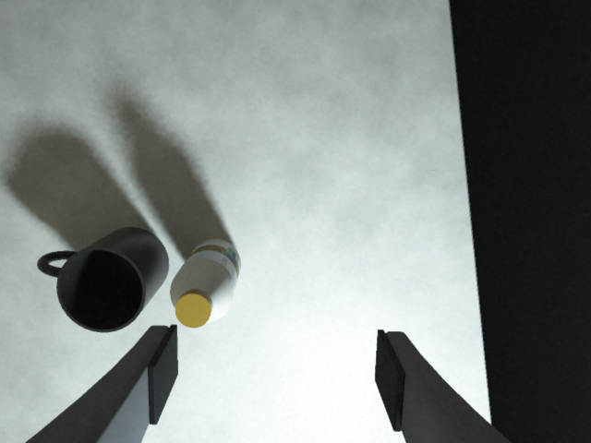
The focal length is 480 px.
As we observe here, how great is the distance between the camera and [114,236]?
478mm

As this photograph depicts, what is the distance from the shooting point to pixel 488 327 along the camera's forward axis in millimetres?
843

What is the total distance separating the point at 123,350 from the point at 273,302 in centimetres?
18.8

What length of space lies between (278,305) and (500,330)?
431mm

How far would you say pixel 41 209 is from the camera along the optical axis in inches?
20.60

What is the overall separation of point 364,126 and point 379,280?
0.174 m

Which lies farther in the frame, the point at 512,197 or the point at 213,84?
the point at 512,197

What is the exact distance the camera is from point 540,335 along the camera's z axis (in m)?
0.661

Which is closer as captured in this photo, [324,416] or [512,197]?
[324,416]

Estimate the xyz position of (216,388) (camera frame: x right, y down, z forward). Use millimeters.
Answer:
(-95, 200, 569)

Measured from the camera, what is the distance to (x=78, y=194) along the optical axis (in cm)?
52.2

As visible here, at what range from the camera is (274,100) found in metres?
0.514

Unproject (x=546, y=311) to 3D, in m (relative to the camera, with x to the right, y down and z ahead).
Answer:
(0.324, 0.117, 0.635)

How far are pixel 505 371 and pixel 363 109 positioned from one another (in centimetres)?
53.4

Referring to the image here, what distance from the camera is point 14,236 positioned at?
0.527 meters

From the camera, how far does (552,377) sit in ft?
2.125
